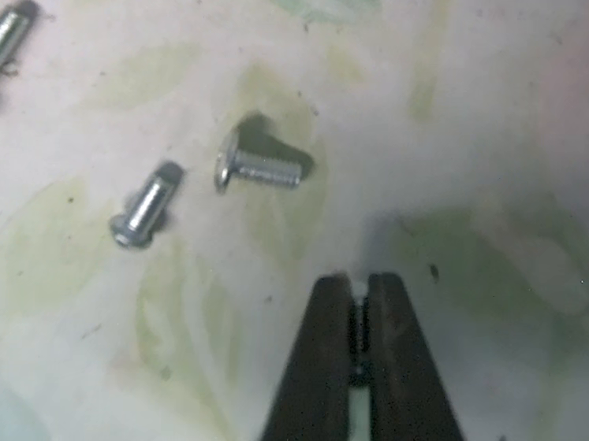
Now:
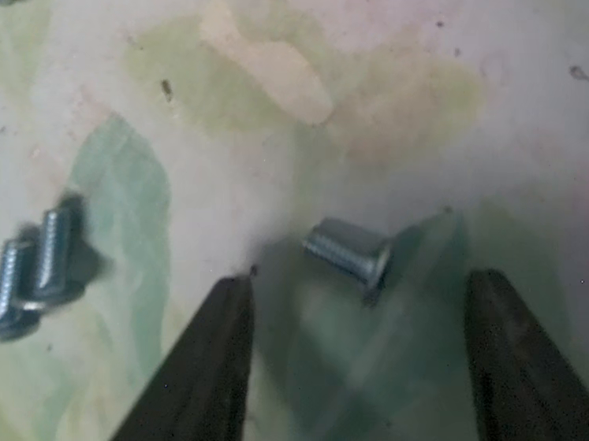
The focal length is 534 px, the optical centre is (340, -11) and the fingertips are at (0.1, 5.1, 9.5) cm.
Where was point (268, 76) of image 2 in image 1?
[532, 269]
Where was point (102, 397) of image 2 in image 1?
out of view
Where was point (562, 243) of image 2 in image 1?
out of view
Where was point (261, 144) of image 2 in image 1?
[520, 329]
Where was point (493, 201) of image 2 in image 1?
out of view
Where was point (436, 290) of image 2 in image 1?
out of view
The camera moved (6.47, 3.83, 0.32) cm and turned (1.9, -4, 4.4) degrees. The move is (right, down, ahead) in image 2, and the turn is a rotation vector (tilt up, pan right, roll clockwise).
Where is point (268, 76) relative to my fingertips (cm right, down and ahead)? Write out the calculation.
In image 1: (532, 269)
Lens distortion: small
Corrected for the turn = (532, 269) rotated by (-1.9, 4, -4.4) degrees = (602, 283)
Shift in x = 602 − 268 = 334 px
Pixels from centre = 602 − 340 = 262 px
Depth = (focal length × move right − pixels from centre × move ahead) / shift = (534 × 6.47 − 262 × 0.32) / 334 = (3454.98 − 83.84) / 334 = 3371.14 / 334 = 10.1 cm
Right of the camera ≈ -1.4 cm
Down from the camera ≈ 1.5 cm
From the fingertips = (right, down, depth) − fingertips = (-1.4, 1.5, 10.1) − (0.1, 5.1, 9.5) = (-1.5, -3.6, 0.6) cm
Would closing now pinch that exact spot? no
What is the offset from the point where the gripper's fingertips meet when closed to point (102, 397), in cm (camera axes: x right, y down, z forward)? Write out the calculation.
In image 1: out of view, so can't triangulate
Estimated depth ≈ 10.4 cm
Right of the camera ≈ -4.7 cm
Down from the camera ≈ 7.4 cm
From the fingertips = (right, down, depth) − fingertips = (-4.7, 7.4, 10.4) − (0.1, 5.1, 9.5) = (-4.8, 2.3, 0.9) cm
Would closing now pinch that exact spot? no
